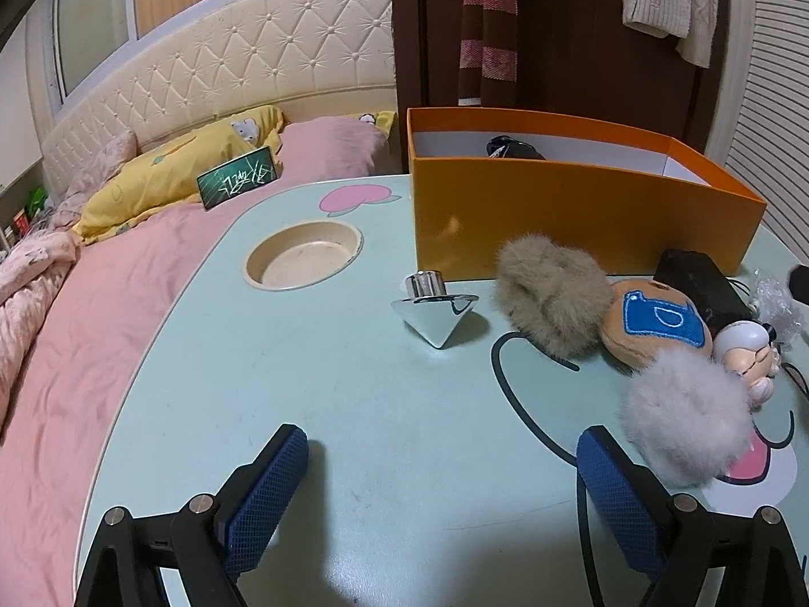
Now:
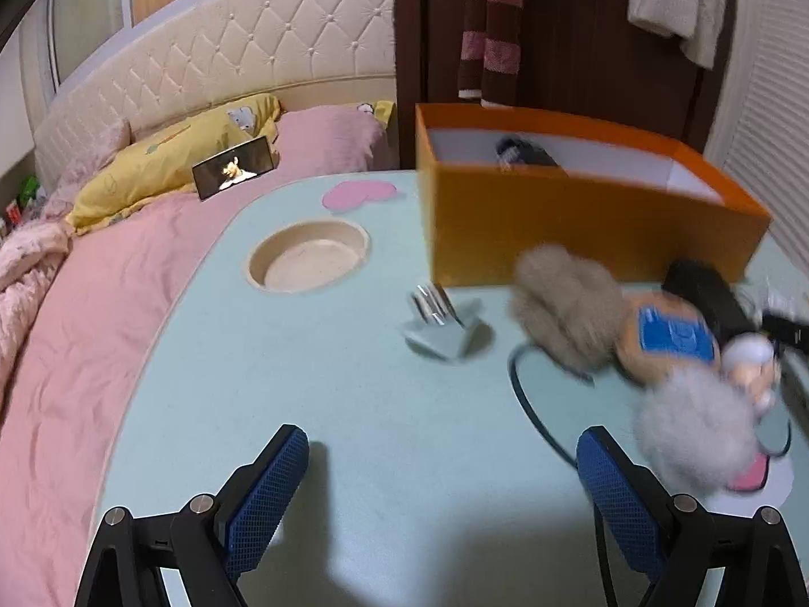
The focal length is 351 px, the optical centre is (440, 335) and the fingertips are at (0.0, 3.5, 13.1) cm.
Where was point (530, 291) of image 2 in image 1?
[512, 279]
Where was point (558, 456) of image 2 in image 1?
[545, 446]
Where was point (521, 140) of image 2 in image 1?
[510, 139]
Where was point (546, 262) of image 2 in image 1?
[528, 249]
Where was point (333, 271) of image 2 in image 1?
[328, 269]
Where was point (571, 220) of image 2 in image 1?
[560, 213]
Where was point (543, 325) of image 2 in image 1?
[527, 312]
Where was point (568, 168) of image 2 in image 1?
[553, 160]
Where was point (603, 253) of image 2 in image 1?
[592, 244]
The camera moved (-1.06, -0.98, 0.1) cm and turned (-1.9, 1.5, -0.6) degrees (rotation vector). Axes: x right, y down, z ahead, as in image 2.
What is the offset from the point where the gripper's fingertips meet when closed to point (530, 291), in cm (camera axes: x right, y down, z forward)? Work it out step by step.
Match in image 1: (512, 279)
Lens distortion: small
Corrected for the turn = (512, 279) rotated by (1.9, -1.5, 0.6) degrees = (504, 268)
Shift in x = 504 - 530 = -26 px
Pixels from centre = 504 - 440 = 64 px
Depth = (focal length × move right - pixels from centre × move ahead) / shift = (351 × (-1.06) - 64 × 0.1) / (-26) = (-372.06 - 6.4) / (-26) = -378.46 / (-26) = 14.6 cm
Right of the camera = (x - centre x) × depth / focal length = (530 - 440) × 14.6 / 351 = 3.7 cm
Down from the camera = (y - centre y) × depth / focal length = (291 - 335) × 14.6 / 351 = -1.8 cm
From the fingertips = (right, down, depth) - fingertips = (3.7, -1.8, 14.6) - (0.0, 3.5, 13.1) = (3.7, -5.3, 1.5) cm
Between the fingers? no
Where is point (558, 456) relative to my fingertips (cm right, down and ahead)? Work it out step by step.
Match in image 1: (545, 446)
Lens distortion: too large to triangulate
Depth ≈ 11.9 cm
Right of the camera ≈ 4.4 cm
Down from the camera ≈ 4.5 cm
From the fingertips = (right, down, depth) - fingertips = (4.4, 4.5, 11.9) - (0.0, 3.5, 13.1) = (4.4, 1.0, -1.2) cm
Between the fingers? maybe
